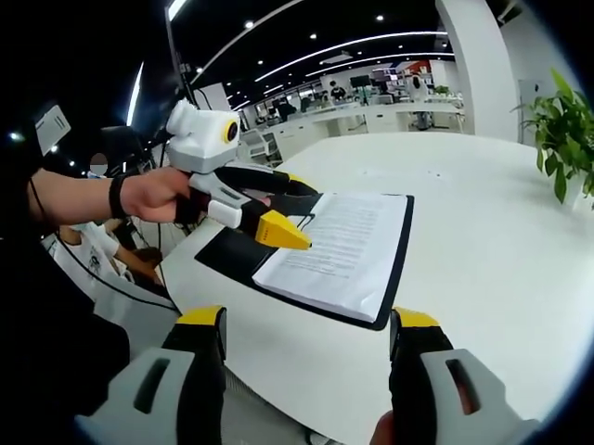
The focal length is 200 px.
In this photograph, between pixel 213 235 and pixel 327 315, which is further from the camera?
pixel 213 235

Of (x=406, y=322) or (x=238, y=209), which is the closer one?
(x=406, y=322)

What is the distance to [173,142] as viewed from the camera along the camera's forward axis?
15.9 centimetres

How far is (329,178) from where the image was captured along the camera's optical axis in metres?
0.614

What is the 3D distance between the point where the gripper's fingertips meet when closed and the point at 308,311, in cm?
14.8

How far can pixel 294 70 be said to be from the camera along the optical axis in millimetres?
4415

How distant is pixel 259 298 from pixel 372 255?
0.647ft

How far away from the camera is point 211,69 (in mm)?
3092

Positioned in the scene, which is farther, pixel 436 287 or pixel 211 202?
pixel 436 287

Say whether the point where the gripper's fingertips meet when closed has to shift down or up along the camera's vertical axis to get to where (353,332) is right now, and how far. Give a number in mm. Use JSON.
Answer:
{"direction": "down", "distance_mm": 70}

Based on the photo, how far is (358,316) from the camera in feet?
0.739

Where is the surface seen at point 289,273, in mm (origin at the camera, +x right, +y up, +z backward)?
(-26, -78, -317)

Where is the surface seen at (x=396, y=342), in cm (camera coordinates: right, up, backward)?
(3.8, -4.8, -6.5)

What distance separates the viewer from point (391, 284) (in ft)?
0.818

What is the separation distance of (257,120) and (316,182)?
5427mm

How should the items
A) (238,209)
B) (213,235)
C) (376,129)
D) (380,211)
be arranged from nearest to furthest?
(238,209) → (380,211) → (213,235) → (376,129)

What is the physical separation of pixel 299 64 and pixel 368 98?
7.548ft

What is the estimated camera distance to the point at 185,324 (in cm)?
6.4

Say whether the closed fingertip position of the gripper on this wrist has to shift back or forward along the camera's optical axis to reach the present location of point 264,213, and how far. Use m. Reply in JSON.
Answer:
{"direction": "forward", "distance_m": 0.045}

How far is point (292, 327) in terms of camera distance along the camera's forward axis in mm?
246

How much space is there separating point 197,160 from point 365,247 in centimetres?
27.3

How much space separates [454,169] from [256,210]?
582 mm

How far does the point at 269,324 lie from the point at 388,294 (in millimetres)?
174

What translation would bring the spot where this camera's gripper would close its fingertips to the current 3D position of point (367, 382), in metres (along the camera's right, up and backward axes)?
(0.064, -0.109, -0.031)

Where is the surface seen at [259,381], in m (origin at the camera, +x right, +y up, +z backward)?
(-0.057, -0.196, -0.187)

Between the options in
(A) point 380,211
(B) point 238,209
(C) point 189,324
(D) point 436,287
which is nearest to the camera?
(C) point 189,324

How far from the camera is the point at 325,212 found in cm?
43.6
